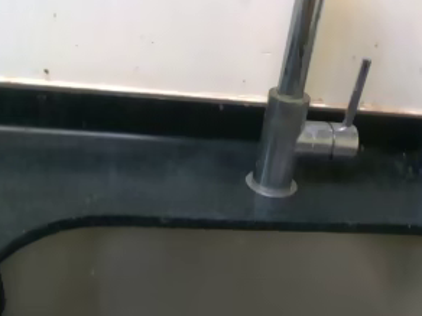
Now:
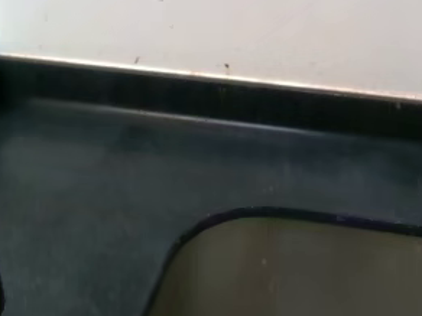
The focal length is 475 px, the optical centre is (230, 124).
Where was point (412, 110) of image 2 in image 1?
[234, 110]
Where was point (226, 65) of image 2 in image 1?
[45, 71]
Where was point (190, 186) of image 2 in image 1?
[3, 203]
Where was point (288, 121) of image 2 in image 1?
[115, 127]
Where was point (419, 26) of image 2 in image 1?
[236, 31]
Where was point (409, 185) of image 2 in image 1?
[232, 182]
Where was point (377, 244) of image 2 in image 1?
[202, 242]
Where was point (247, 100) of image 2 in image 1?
[71, 107]
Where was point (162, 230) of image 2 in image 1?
out of view
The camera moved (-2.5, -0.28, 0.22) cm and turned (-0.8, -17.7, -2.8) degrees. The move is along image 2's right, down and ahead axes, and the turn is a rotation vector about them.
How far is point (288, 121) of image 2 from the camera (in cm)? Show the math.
Match in image 1: (115, 127)
Lens distortion: small
With the camera's turn undone = (115, 127) rotated by (0.8, 17.7, 2.8) degrees = (264, 118)
Parallax in x = 264 - 288 = -24 px
Pixels from centre = 264 - 230 = 34 px
Depth = (focal length × move right - pixels from centre × move ahead) / parallax = (475 × (-2.5) - 34 × 0.22) / (-24) = (-1187.5 - 7.48) / (-24) = -1194.98 / (-24) = 49.8 cm
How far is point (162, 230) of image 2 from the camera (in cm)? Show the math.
Match in image 1: out of view, so can't triangulate
Depth by eye ≈ 35.0 cm
